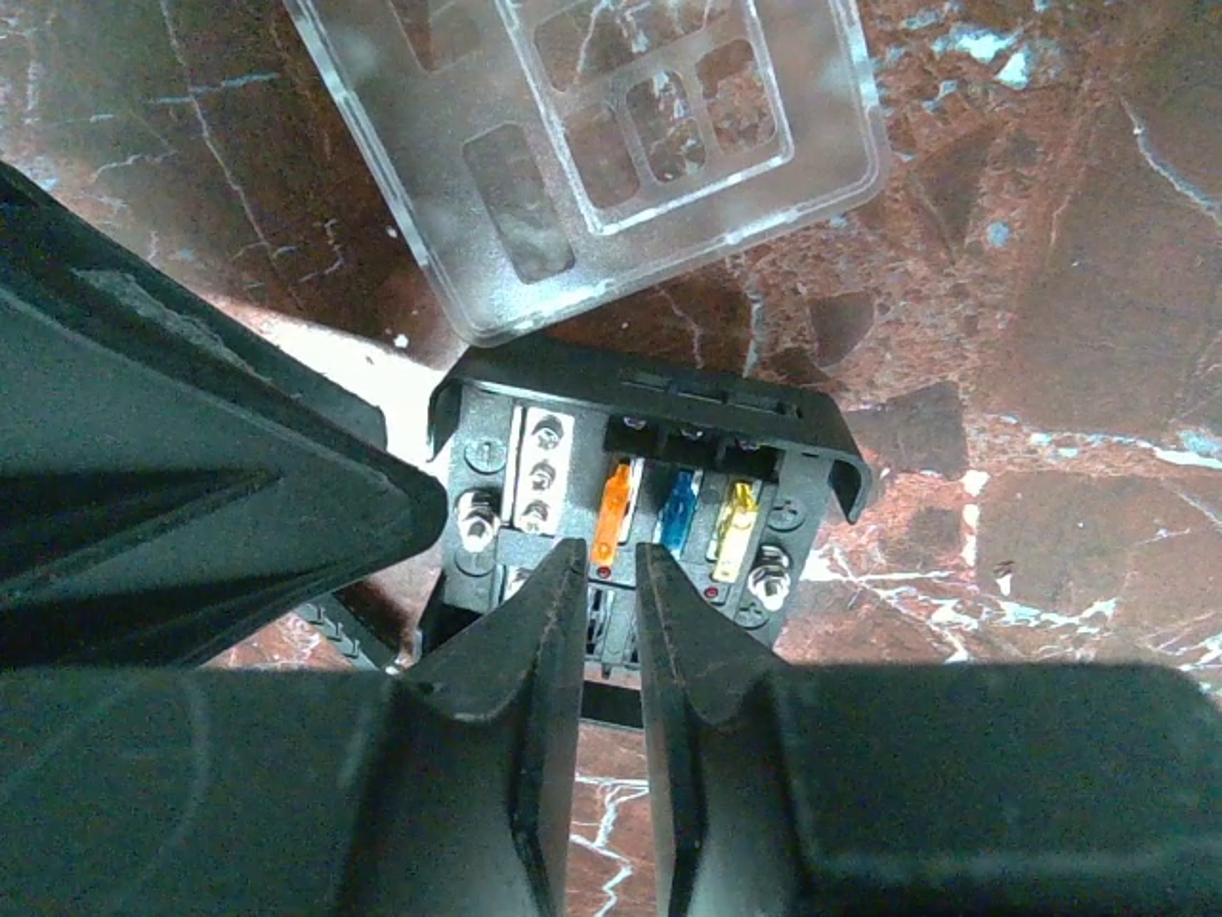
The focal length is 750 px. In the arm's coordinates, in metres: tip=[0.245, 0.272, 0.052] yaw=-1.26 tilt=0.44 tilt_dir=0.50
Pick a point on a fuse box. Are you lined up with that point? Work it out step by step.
Fuse box: pixel (613, 449)
Going straight down, the gripper lands at: (593, 527)
Error right in the image: about 0.004 m
Error up in the image: about 0.019 m
Image right, in the arm's axes = (cos(yaw), sin(yaw)) = (cos(-1.26), sin(-1.26)) = (0.306, -0.952)
Image up, in the arm's axes = (-sin(yaw), cos(yaw)) = (0.952, 0.306)
Move = error right * image right + error up * image up = 0.004 * (0.306, -0.952) + 0.019 * (0.952, 0.306) = (0.019, 0.002) m
New position = tip + move = (0.245, 0.272) + (0.019, 0.002) = (0.264, 0.274) m
Length of the move = sqrt(0.019^2 + 0.002^2) = 0.019 m
Lined up (within 0.02 m)? 0.019 < 0.02, so yes
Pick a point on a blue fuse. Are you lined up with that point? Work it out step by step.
Blue fuse: pixel (680, 505)
Going straight down, the gripper lands at: (593, 527)
Error right in the image: about 0.018 m
Error up in the image: about 0.006 m
Image right, in the arm's axes = (cos(yaw), sin(yaw)) = (cos(-1.26), sin(-1.26)) = (0.306, -0.952)
Image up, in the arm's axes = (-sin(yaw), cos(yaw)) = (0.952, 0.306)
Move = error right * image right + error up * image up = 0.018 * (0.306, -0.952) + 0.006 * (0.952, 0.306) = (0.011, -0.015) m
New position = tip + move = (0.245, 0.272) + (0.011, -0.015) = (0.256, 0.257) m
Length of the move = sqrt(0.011^2 + (-0.015)^2) = 0.019 m
Lined up (within 0.02 m)? 0.019 < 0.02, so yes
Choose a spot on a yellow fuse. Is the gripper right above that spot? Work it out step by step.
Yellow fuse: pixel (739, 511)
Going straight down, the gripper lands at: (593, 527)
Error right in the image: about 0.029 m
Error up in the image: about 0.006 m
Image right, in the arm's axes = (cos(yaw), sin(yaw)) = (cos(-1.26), sin(-1.26)) = (0.306, -0.952)
Image up, in the arm's axes = (-sin(yaw), cos(yaw)) = (0.952, 0.306)
Move = error right * image right + error up * image up = 0.029 * (0.306, -0.952) + 0.006 * (0.952, 0.306) = (0.015, -0.026) m
New position = tip + move = (0.245, 0.272) + (0.015, -0.026) = (0.260, 0.246) m
Length of the move = sqrt(0.015^2 + (-0.026)^2) = 0.030 m
Lined up (within 0.02 m)? 0.030 >= 0.02, so no
